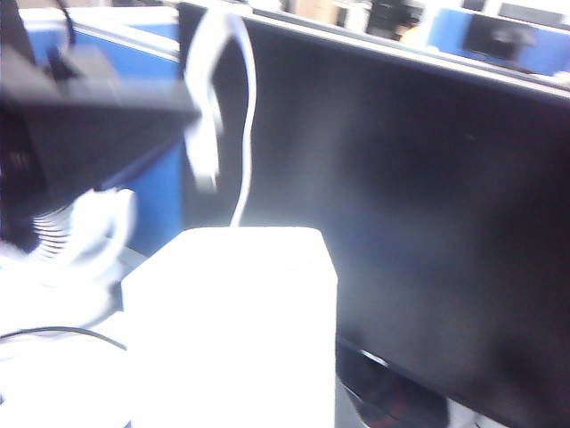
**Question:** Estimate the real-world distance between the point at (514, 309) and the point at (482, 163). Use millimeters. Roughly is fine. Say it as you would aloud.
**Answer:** one hundred fifty-six millimetres

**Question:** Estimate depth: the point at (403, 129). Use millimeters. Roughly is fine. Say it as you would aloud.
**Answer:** three hundred seventy millimetres

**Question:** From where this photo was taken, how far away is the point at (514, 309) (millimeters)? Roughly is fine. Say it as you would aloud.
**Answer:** four hundred one millimetres

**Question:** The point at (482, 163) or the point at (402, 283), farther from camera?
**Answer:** the point at (402, 283)

